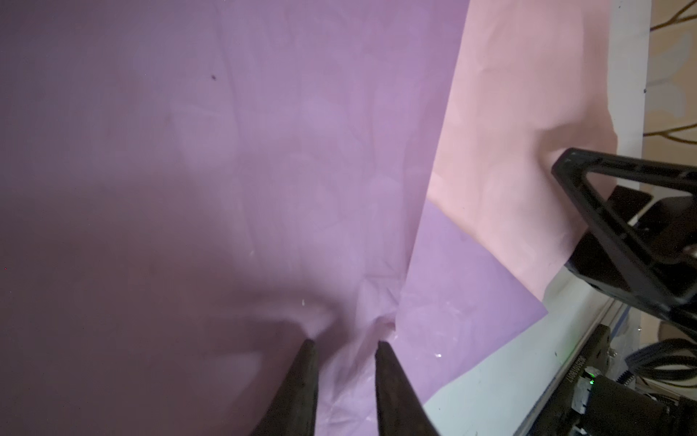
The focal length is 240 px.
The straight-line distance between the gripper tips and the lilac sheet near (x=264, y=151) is 7.8 cm.
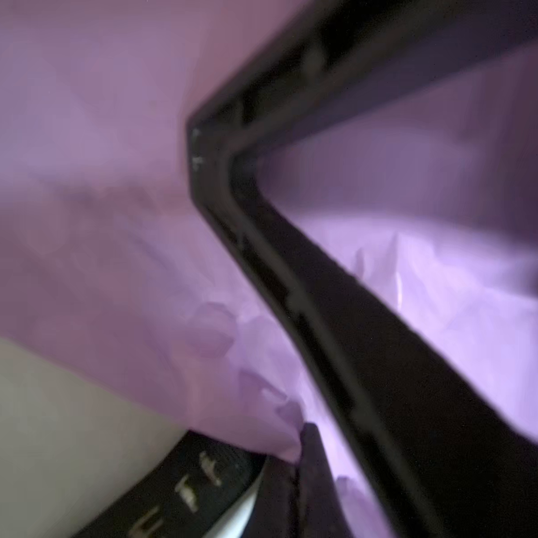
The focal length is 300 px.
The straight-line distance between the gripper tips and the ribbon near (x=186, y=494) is 3.3 cm.
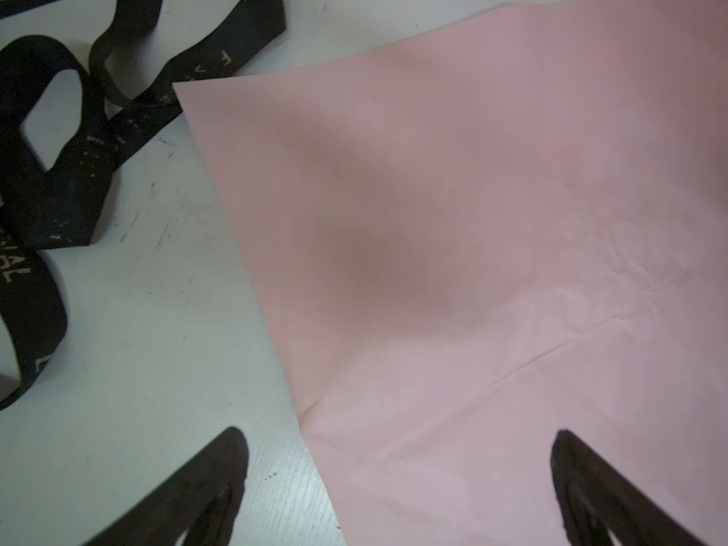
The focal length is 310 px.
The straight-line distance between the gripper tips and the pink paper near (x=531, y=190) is 22.7 cm.
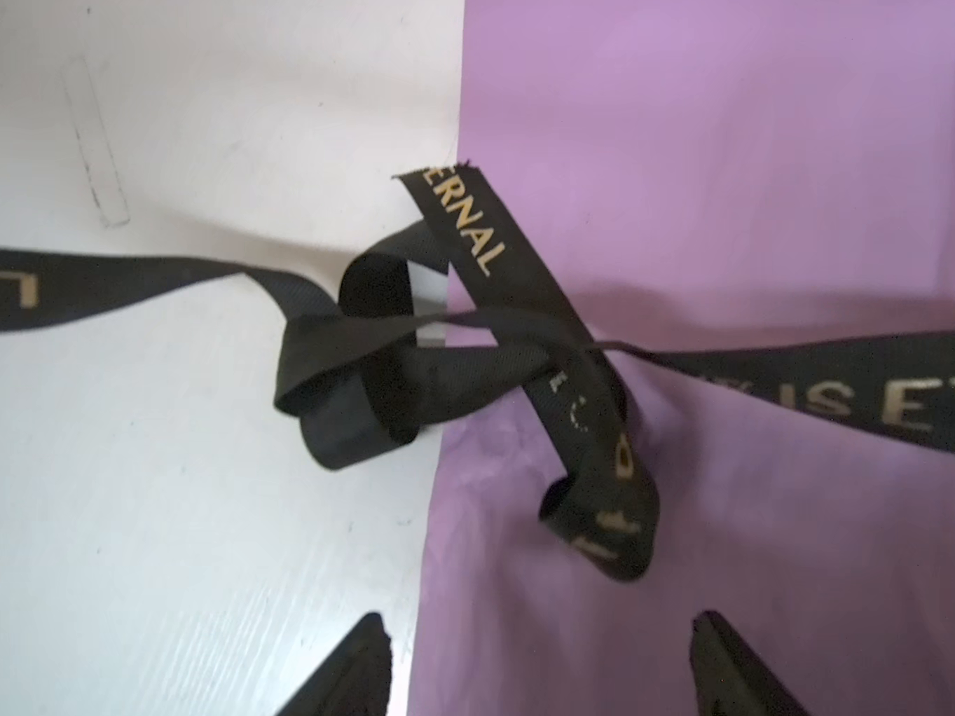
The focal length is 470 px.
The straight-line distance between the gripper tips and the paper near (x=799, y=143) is 12.1 cm.
